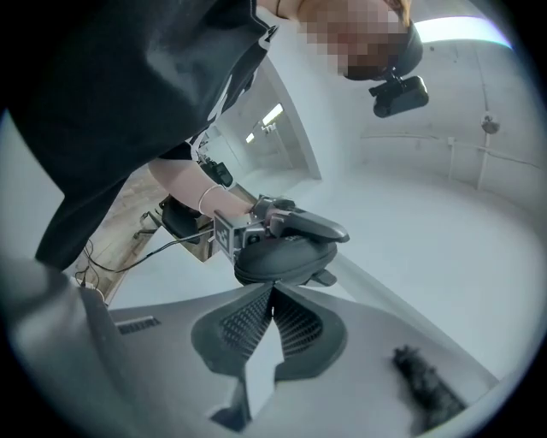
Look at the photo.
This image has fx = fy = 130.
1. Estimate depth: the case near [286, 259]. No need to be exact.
6 in.
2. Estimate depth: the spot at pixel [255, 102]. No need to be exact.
131 in.
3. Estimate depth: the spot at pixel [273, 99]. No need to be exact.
103 in.
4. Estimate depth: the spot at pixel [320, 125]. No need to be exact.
51 in.
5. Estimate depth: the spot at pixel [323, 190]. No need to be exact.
61 in.
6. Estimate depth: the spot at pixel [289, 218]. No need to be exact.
8 in.
